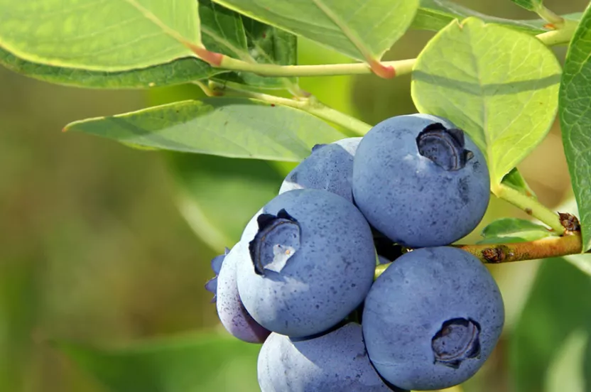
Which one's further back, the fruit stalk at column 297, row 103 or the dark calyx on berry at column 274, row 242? The fruit stalk.
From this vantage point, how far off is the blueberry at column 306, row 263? Approx. 10.9 centimeters.
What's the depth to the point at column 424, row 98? Approx. 12.2 centimeters.
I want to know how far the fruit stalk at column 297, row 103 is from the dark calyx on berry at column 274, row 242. Approx. 3.5 centimeters.
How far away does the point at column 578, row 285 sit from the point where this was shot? Approx. 16.8 centimeters.
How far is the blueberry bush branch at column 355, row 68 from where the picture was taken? Approx. 13.0 centimeters.
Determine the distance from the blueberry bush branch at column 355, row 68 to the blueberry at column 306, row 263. Approx. 3.1 centimeters.
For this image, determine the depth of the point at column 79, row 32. Approx. 12.5 centimeters.
